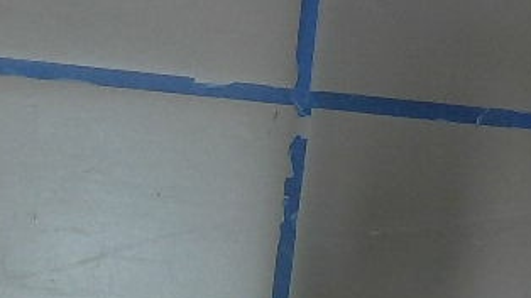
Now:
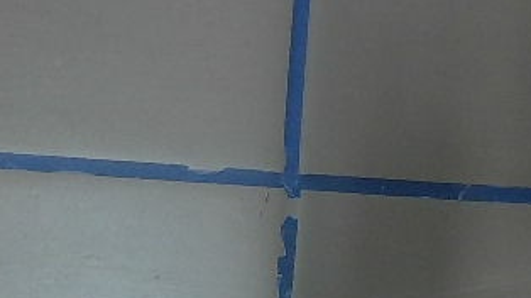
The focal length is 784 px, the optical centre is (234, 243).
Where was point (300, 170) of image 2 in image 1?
[311, 87]
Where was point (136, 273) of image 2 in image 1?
[137, 189]
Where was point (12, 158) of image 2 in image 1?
[11, 63]
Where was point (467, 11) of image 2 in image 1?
out of view
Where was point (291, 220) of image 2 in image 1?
[300, 140]
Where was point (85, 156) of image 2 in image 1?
[87, 64]
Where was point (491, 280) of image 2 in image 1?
[505, 209]
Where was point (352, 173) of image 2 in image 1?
[367, 92]
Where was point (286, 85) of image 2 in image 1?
out of view
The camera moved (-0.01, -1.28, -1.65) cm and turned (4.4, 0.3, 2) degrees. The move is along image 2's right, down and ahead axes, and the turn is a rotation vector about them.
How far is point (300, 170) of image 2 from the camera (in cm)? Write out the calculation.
Match in image 1: (311, 87)
Lens distortion: small
Corrected for the turn = (311, 87) rotated by (-4.4, -0.3, -2) degrees = (302, 146)
Disparity in y = 146 - 170 = -24 px
Pixels from centre = 146 - 243 = -97 px
Depth = (focal length * move down - pixels from centre * move ahead) / disparity = (784 * (-1.28) - (-97) * (-1.65)) / (-24) = (-1003.52 - 160.05) / (-24) = -1163.57 / (-24) = 48.5 cm
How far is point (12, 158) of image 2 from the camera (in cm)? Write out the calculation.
Match in image 1: (11, 63)
Lens distortion: small
Corrected for the turn = (11, 63) rotated by (-4.4, -0.3, -2) degrees = (5, 133)
Disparity in y = 133 - 158 = -25 px
Pixels from centre = 133 - 243 = -110 px
Depth = (focal length * move down - pixels from centre * move ahead) / disparity = (784 * (-1.28) - (-110) * (-1.65)) / (-25) = (-1003.52 - 181.5) / (-25) = -1185.02 / (-25) = 47.4 cm
